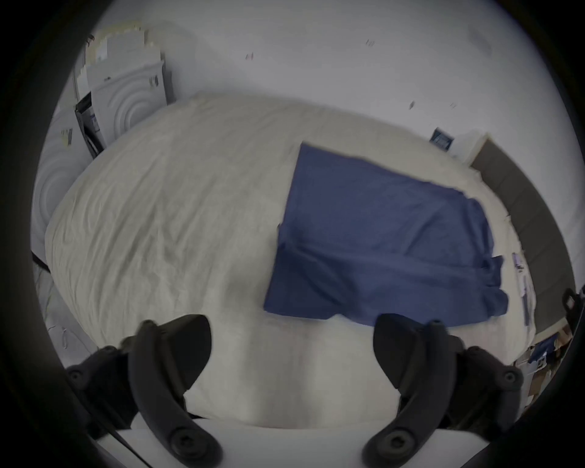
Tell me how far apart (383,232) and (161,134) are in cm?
69.3

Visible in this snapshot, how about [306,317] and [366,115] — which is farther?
[366,115]

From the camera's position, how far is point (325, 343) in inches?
6.74

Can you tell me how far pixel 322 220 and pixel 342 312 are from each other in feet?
0.46

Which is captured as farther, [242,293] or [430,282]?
[430,282]

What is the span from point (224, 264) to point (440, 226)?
44.7 cm

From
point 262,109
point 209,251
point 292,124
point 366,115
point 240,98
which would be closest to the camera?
point 209,251

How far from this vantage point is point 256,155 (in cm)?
34.5

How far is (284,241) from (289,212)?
0.05 m

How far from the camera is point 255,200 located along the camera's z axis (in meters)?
0.28

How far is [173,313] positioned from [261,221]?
7.00 inches

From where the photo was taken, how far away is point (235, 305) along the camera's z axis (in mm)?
184

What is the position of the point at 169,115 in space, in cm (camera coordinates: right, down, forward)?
(-54.5, -52.5, 51.1)

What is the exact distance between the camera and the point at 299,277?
212 mm

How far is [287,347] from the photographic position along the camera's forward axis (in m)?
0.17

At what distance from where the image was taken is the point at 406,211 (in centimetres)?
31.0

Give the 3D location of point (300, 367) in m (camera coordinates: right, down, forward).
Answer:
(0.008, 0.147, 0.153)

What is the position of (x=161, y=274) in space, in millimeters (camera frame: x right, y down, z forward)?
(-179, 54, 188)

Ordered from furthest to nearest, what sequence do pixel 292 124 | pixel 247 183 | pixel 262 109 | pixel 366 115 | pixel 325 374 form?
pixel 366 115 → pixel 262 109 → pixel 292 124 → pixel 247 183 → pixel 325 374

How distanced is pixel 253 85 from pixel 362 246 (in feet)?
3.66

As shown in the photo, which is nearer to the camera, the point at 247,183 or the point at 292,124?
the point at 247,183

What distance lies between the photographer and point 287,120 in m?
0.49

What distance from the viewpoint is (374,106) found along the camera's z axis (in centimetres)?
75.4
